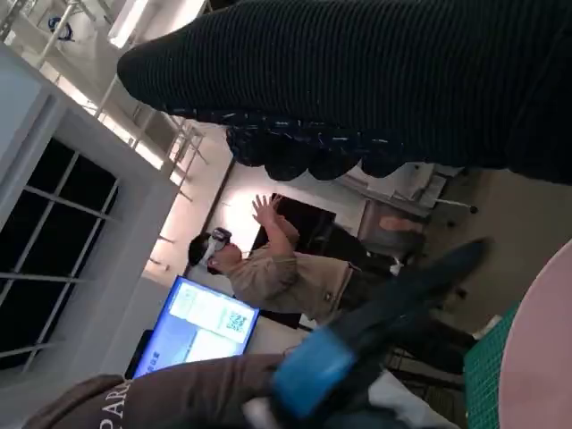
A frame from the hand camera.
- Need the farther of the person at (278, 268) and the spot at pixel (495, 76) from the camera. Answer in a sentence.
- Between the person at (278, 268) and the spot at pixel (495, 76), the more distant from the lens is the person at (278, 268).
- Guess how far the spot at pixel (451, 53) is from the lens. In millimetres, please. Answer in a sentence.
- The range from the camera to the spot at pixel (451, 53) is 81 mm.
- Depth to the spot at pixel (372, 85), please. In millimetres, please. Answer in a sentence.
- The z-distance from the camera to the spot at pixel (372, 85) is 90 mm.
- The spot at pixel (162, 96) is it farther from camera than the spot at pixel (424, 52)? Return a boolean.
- True
